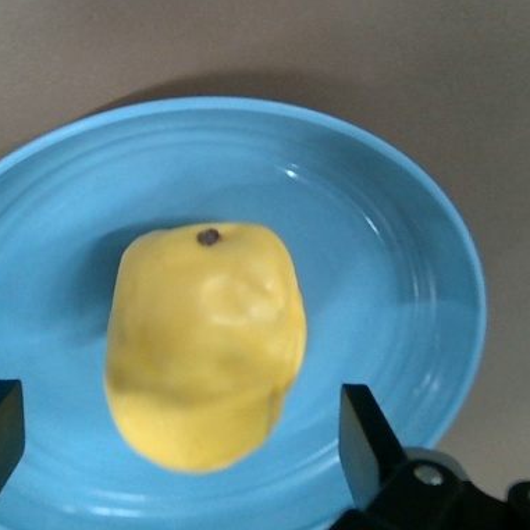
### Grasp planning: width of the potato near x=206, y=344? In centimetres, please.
5.7 cm

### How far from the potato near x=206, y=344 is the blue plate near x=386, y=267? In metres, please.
0.083 m

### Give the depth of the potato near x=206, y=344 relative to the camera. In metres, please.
0.141 m

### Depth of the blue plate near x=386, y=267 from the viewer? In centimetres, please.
19.4 cm

